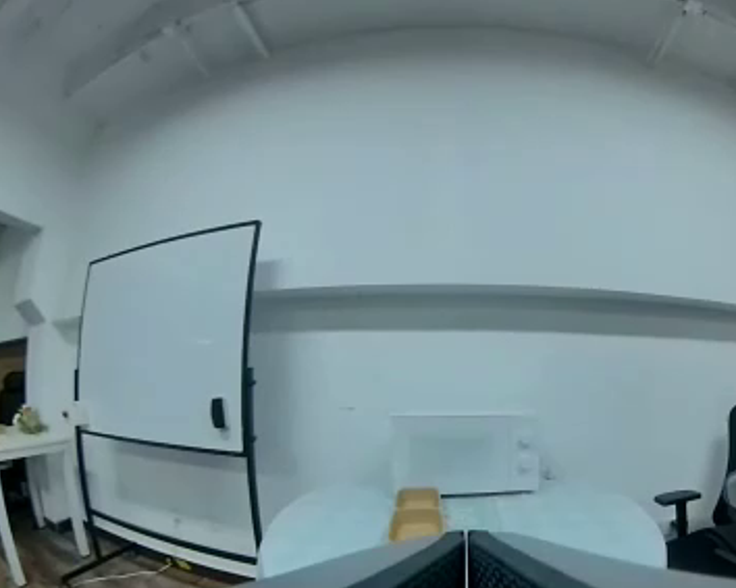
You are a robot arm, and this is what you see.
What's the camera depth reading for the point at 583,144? 121 centimeters
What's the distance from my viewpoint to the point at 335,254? 134 centimeters
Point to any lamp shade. This photo doesn't show any lamp shade.
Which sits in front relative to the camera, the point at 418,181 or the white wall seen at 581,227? the white wall seen at 581,227
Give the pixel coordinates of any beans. I can't find the beans in this picture.
